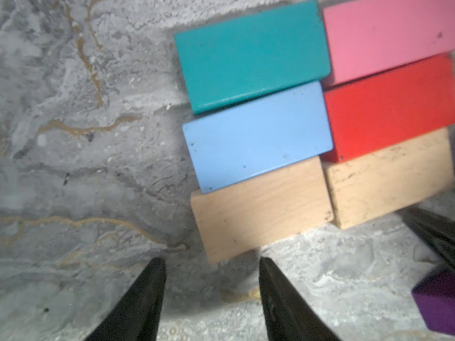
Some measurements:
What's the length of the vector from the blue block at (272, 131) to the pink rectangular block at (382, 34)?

5.9 centimeters

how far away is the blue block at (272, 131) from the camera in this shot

7.9 centimeters

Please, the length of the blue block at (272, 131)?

5.9 centimeters

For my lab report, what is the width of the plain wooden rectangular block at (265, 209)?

2.9 centimeters

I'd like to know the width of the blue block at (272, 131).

2.8 centimeters

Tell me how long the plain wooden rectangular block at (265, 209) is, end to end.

5.8 centimeters

